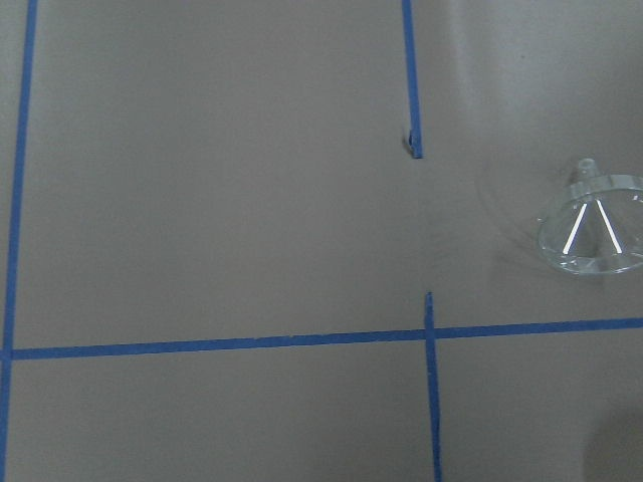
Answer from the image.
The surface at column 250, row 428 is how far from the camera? Roughly 43.4 centimetres.
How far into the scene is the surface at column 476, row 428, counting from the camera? Roughly 43.5 centimetres.
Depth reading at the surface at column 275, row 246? Roughly 46.0 centimetres.
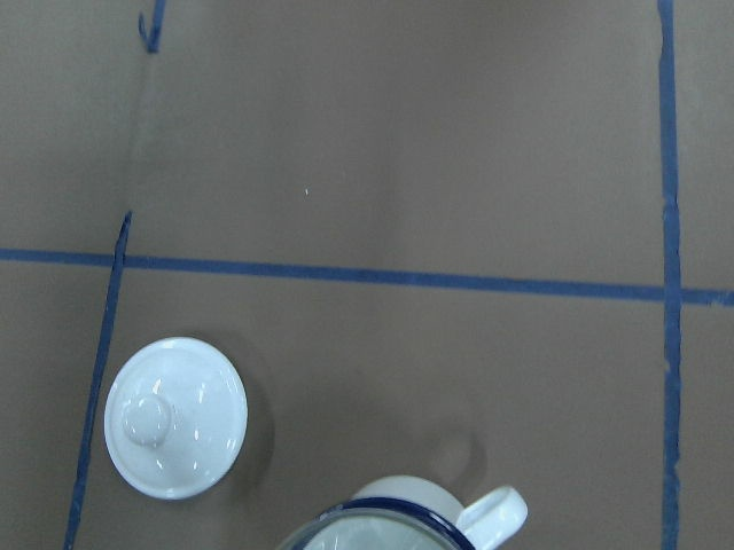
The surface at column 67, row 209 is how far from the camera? Roughly 41.7 centimetres.
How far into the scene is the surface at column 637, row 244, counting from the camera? Roughly 31.5 centimetres.
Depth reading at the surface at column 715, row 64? Roughly 32.0 centimetres.
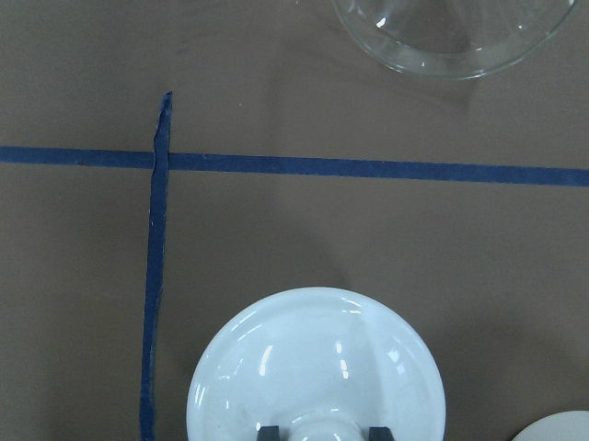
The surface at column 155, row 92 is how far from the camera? Roughly 24.9 centimetres.
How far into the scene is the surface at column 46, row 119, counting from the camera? Roughly 25.2 centimetres.
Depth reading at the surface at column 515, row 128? Roughly 23.8 centimetres.
